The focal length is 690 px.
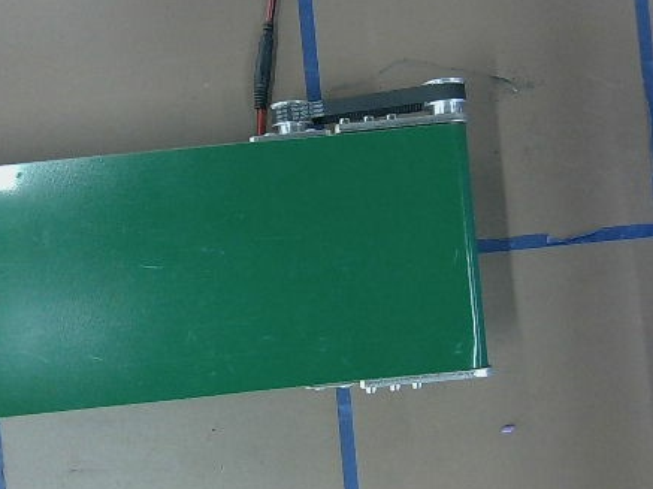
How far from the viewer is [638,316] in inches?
18.90

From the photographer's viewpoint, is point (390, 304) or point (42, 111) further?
point (42, 111)

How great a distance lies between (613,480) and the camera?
0.479 meters

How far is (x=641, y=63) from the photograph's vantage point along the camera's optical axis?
48.2 centimetres

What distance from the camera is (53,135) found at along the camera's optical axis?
1.585 feet

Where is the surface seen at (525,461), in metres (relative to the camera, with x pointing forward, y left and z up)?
(0.479, -0.140, -0.153)

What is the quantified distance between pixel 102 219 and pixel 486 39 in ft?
0.932

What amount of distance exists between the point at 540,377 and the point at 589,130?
0.582ft

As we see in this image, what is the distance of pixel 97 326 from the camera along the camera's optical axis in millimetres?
414

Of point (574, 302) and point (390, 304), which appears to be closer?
point (390, 304)

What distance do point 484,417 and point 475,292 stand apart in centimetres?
11.5

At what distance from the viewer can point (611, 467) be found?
479 mm

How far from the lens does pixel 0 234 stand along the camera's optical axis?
416 mm

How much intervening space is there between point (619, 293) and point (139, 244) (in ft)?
1.071

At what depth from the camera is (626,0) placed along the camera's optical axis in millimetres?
483

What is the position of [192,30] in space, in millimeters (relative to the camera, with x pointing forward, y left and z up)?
(484, 92, 147)

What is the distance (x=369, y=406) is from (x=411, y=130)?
19.4cm

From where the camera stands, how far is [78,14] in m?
0.484

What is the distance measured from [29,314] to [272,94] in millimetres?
212

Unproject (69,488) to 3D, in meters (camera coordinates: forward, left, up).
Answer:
(0.481, 0.178, -0.169)

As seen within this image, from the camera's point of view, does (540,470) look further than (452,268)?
Yes
